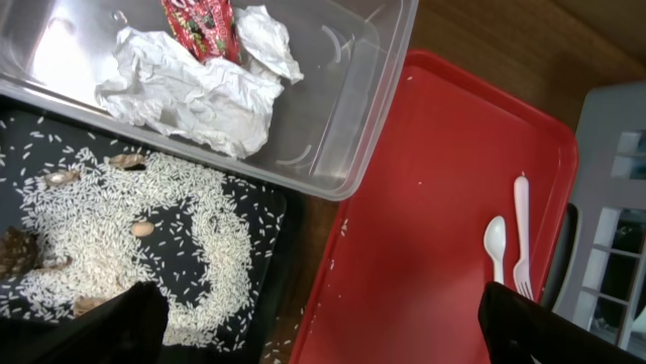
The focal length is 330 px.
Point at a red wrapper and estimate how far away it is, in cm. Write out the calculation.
Position in the image: (200, 18)
Edge pixels: (173, 31), (234, 31)
Apparent size = 234 - 173 = 61 px
True size ≈ 5.0 cm
Distance = focal length · true size / apparent size = 330 · 5.0 / 61 = 27.0 cm
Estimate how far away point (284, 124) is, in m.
0.32
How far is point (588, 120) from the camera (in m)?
0.43
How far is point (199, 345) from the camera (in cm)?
30.8
